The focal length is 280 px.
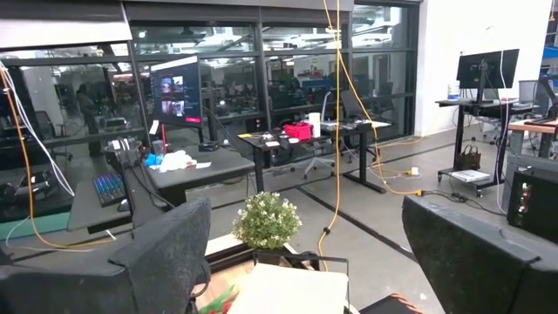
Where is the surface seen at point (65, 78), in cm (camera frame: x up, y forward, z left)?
(82.9, 298.0, 234.6)

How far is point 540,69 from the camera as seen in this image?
4343 millimetres

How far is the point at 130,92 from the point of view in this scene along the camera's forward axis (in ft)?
10.737

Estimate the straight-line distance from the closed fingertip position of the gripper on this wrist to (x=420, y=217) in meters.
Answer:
0.038

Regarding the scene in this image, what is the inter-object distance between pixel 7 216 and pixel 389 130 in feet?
18.157

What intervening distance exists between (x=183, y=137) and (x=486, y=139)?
488.2 cm

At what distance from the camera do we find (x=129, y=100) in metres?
3.285

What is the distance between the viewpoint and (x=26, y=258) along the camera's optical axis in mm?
2289

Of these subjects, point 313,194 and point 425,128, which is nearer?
point 313,194

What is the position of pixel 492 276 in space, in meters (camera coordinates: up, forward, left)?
(-0.029, 0.066, -0.049)

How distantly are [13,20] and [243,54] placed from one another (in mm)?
2235

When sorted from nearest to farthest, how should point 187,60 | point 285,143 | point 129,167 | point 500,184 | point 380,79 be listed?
point 129,167
point 187,60
point 285,143
point 500,184
point 380,79

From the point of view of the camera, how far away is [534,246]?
0.213 ft

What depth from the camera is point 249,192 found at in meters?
3.361

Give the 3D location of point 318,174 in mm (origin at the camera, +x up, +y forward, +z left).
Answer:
(-252, 3845, -464)

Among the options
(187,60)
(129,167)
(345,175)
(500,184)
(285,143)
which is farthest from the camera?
(345,175)

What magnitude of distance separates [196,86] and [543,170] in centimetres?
275.9

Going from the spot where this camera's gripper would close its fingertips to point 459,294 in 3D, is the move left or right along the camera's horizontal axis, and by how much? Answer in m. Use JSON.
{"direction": "right", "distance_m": 0.038}

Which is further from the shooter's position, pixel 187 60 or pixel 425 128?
pixel 425 128

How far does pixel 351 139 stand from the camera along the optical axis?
13.703 ft

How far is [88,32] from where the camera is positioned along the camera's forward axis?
281.8cm

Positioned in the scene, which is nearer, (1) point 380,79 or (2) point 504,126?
(2) point 504,126

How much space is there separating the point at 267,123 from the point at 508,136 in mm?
2638

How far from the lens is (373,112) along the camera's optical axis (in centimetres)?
512.0

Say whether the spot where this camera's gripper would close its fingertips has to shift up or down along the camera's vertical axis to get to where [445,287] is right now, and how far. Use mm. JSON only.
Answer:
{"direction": "down", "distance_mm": 20}

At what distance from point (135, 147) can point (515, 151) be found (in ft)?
10.148

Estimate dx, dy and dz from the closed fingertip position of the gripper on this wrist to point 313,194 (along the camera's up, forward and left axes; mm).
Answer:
(-427, 3150, -322)
